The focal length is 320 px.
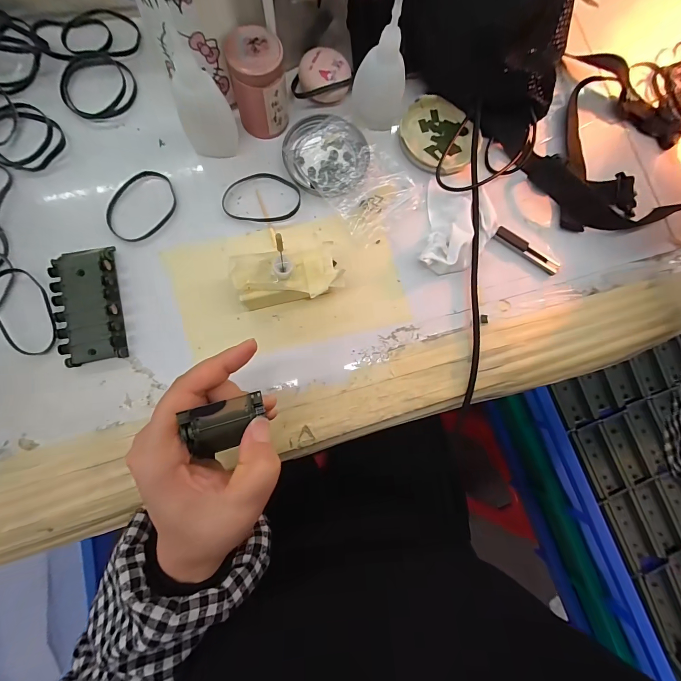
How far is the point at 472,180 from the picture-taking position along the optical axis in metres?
0.30

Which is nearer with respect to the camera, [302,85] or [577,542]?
[302,85]

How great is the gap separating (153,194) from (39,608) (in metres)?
0.63

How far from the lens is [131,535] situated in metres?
0.19

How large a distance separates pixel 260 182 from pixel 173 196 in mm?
79

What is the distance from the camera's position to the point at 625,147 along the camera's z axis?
0.34m

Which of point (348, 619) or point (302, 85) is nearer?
point (302, 85)

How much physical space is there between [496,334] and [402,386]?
9.9 centimetres

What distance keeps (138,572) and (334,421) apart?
6.15 inches

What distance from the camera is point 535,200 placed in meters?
0.32

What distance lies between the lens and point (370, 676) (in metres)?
0.33

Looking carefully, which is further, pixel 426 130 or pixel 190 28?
pixel 426 130

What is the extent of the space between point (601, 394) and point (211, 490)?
21.42 inches

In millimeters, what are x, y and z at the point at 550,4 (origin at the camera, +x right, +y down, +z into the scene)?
(172, -275, 261)

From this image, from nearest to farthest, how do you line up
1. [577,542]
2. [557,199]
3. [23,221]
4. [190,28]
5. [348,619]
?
[190,28], [23,221], [557,199], [348,619], [577,542]

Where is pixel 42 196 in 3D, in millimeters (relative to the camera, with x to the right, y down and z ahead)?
(-257, -124, 275)

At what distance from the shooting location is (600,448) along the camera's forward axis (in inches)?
17.85

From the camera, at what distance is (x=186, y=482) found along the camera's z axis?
0.535 ft

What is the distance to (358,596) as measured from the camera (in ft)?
1.21

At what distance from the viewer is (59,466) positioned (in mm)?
251

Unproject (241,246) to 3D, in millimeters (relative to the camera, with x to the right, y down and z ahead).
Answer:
(-89, -84, 285)

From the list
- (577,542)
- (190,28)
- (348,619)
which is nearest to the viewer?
(190,28)

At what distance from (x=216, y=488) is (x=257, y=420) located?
0.04 metres
